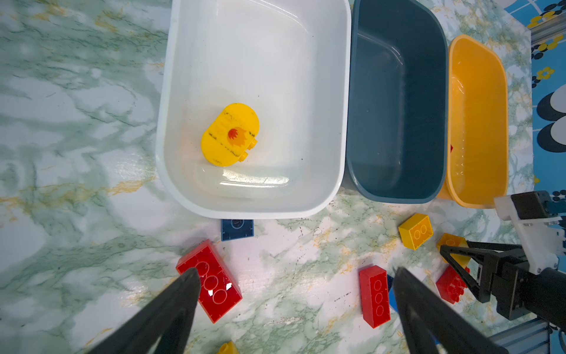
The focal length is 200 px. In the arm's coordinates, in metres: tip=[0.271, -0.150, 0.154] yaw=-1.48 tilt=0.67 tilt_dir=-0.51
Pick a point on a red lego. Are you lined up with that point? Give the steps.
Red lego: at (211, 285)
Going straight down, the gripper lands at: (244, 225)
Gap right in the image ≈ -0.032 m
Gap up in the image ≈ -0.050 m
Image right, in the arm's axes = (cos(yaw), sin(yaw)) = (cos(-1.48), sin(-1.48)) = (0.091, -0.996)
Image up, in the arm's axes = (-sin(yaw), cos(yaw)) = (0.996, 0.091)
Move = gap right × image right + gap up × image up = -0.032 × (0.091, -0.996) + (-0.050) × (0.996, 0.091) = (-0.053, 0.027) m
Goal = tip + move = (0.271, -0.150) + (-0.053, 0.027) = (0.218, -0.123) m
Distance to move = √((-0.053)² + 0.027²) = 0.059 m
Lined up (within 0.02 m)? 0.059 ≥ 0.02, so no
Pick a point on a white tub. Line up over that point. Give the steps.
White tub: at (254, 180)
Going straight down, the gripper lands at: (244, 225)
Gap right in the image ≈ 0.014 m
Gap up in the image ≈ 0.044 m
Image right, in the arm's axes = (cos(yaw), sin(yaw)) = (cos(-1.48), sin(-1.48)) = (0.091, -0.996)
Image up, in the arm's axes = (-sin(yaw), cos(yaw)) = (0.996, 0.091)
Move = gap right × image right + gap up × image up = 0.014 × (0.091, -0.996) + 0.044 × (0.996, 0.091) = (0.045, -0.010) m
Goal = tip + move = (0.271, -0.150) + (0.045, -0.010) = (0.316, -0.160) m
Distance to move = √(0.045² + (-0.010)²) = 0.046 m
Lined up already (within 0.02 m)? 0.046 ≥ 0.02, so no
